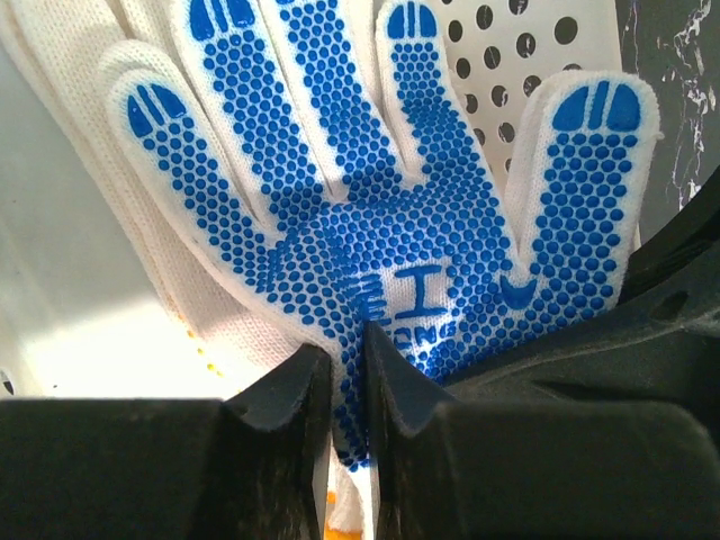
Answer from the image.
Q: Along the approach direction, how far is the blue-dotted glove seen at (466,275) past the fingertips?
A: 0.011 m
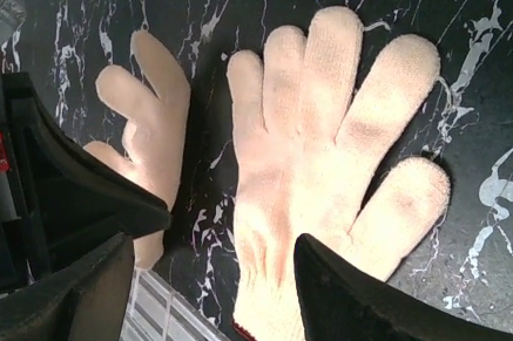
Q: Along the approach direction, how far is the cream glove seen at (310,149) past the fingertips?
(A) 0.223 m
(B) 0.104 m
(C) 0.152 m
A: B
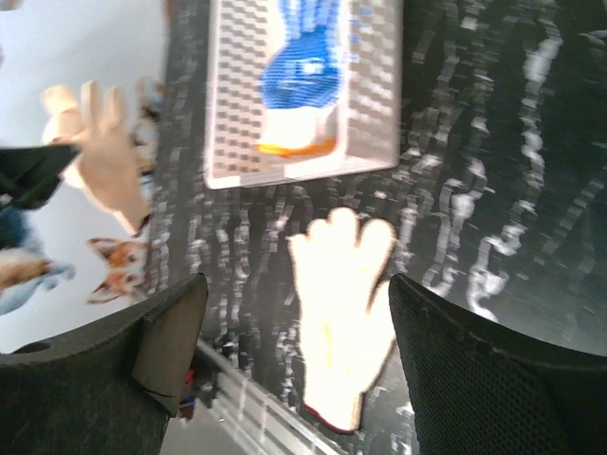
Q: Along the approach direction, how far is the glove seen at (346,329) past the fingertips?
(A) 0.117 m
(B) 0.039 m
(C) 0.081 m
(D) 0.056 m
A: C
